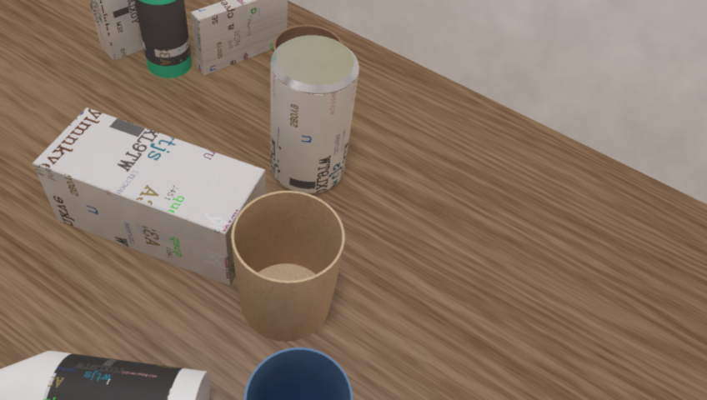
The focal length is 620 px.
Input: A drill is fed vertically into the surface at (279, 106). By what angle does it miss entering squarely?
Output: 90 degrees.
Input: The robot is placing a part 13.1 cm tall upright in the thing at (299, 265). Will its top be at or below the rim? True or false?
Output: False.
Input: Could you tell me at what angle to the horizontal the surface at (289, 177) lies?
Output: 90 degrees.
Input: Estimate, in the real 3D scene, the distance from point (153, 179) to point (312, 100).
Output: 12.6 cm.
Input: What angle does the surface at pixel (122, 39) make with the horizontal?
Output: 90 degrees.
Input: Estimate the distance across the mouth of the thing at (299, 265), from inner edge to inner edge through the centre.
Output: 7.0 cm.
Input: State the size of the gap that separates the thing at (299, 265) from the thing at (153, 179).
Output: 0.8 cm.
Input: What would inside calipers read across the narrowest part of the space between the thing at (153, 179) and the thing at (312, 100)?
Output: 4.0 cm.
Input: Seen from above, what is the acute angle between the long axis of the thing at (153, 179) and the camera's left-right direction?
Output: 20 degrees.
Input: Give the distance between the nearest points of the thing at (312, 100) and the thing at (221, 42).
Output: 12.2 cm.
